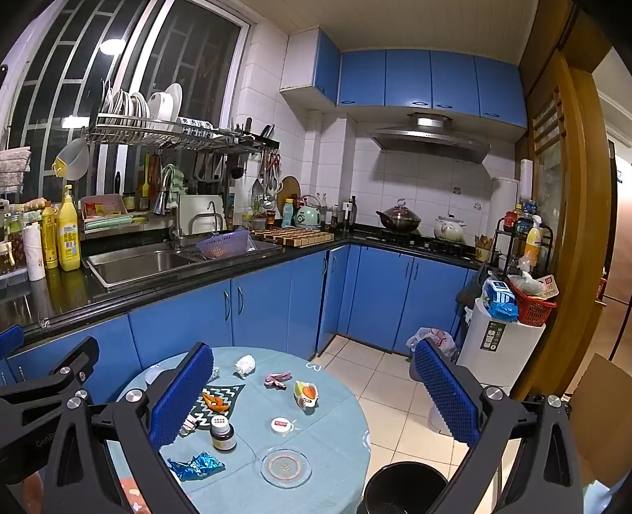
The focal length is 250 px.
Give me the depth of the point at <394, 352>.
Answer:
Roughly 66 in.
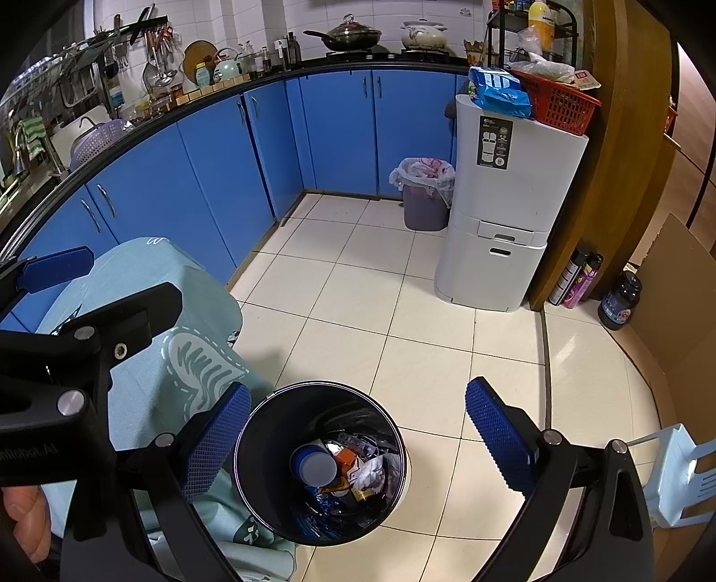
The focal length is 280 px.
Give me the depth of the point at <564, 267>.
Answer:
Roughly 30 in.
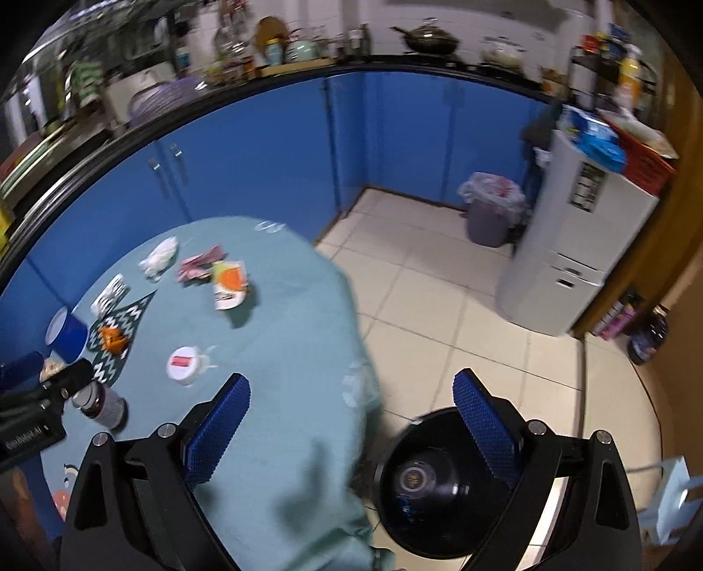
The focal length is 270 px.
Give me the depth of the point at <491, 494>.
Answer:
Roughly 13 in.
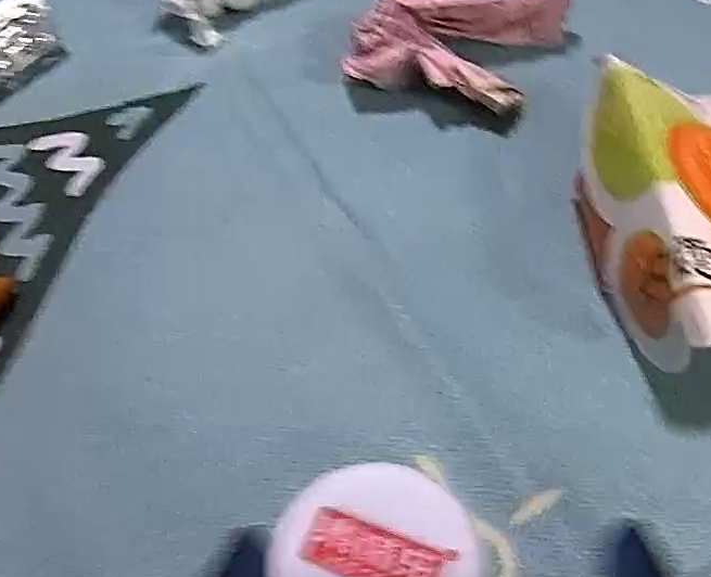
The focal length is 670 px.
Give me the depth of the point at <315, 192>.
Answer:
Roughly 7 in.
